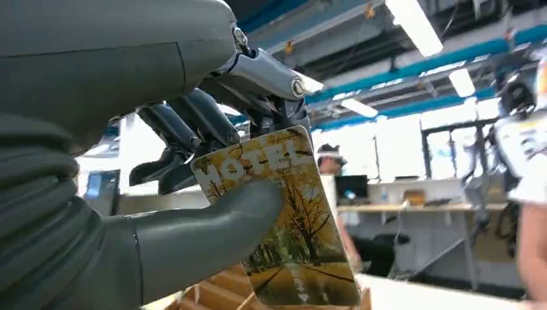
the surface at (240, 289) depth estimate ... 31.4 cm
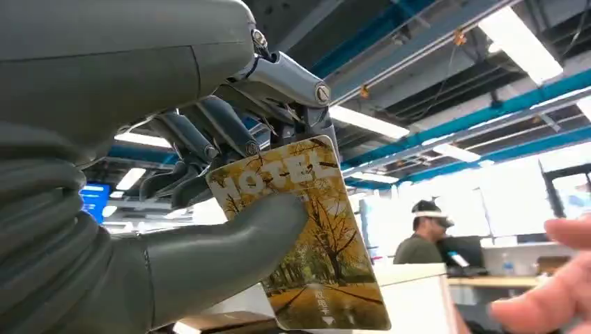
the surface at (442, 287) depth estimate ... 47.3 cm
